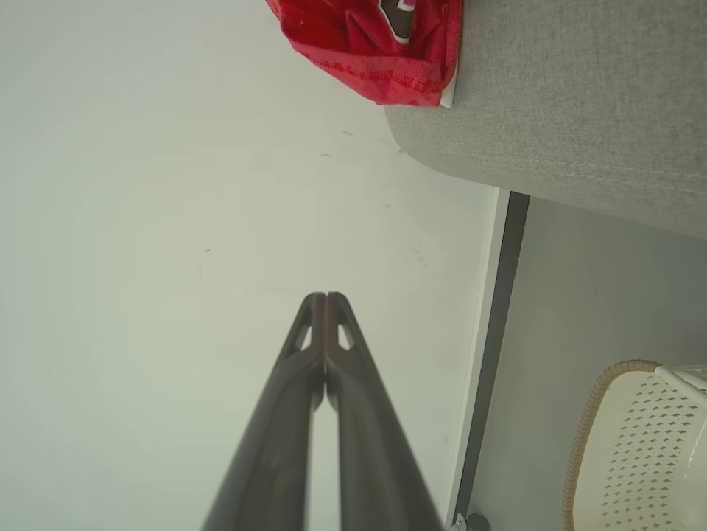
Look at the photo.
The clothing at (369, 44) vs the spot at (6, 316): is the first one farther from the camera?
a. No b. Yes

a. No

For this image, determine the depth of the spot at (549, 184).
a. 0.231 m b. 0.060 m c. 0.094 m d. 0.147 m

a. 0.231 m

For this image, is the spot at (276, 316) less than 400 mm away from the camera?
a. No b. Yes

a. No

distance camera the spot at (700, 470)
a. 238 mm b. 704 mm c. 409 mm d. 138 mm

c. 409 mm

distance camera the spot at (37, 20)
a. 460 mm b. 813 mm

a. 460 mm

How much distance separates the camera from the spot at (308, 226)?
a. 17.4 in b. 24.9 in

b. 24.9 in

